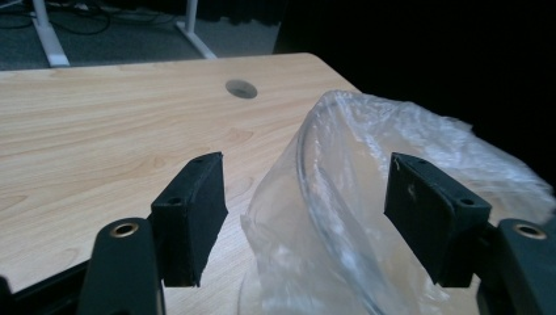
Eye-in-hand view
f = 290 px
[request] Say how much deeper the spot at pixel x=253, y=74 sits than the spot at pixel x=106, y=151. (in metres) Round it. Leave out the unit.
[reply] 0.20
[request] Where along the depth axis is the spot at pixel x=81, y=159, counting from the camera? (in metres) Round it. Leave out the unit.
[reply] 0.26
[request] Along the viewing direction, how far away is the spot at pixel x=147, y=93? (in metres) Round it. Leave out the unit.
[reply] 0.36
[request] Camera distance of the spot at pixel x=184, y=68? (in metres) Round it. Leave out the unit.
[reply] 0.42
[request] I wonder if the spot at pixel x=235, y=288 is further away from the camera than the spot at pixel x=116, y=172.
[reply] No
